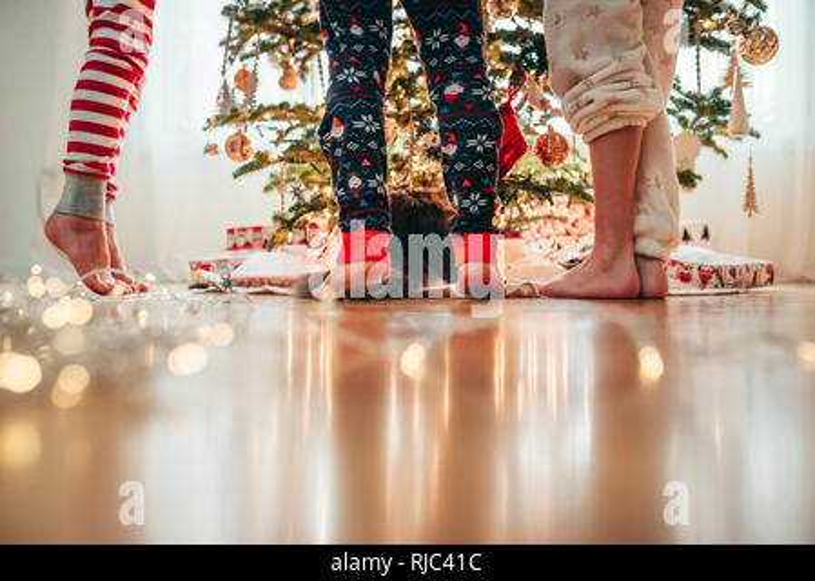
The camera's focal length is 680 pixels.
(1) From the camera, how far is the wrapped gift box at (x=717, y=271)?
Solution: 157.0 centimeters
(2) Which is further off, the spot at (x=668, y=209) or the spot at (x=398, y=102)?
Solution: the spot at (x=398, y=102)
(3) What distance separates the spot at (x=481, y=229) from the wrapped gift box at (x=717, y=271)?
Solution: 83.4 centimeters
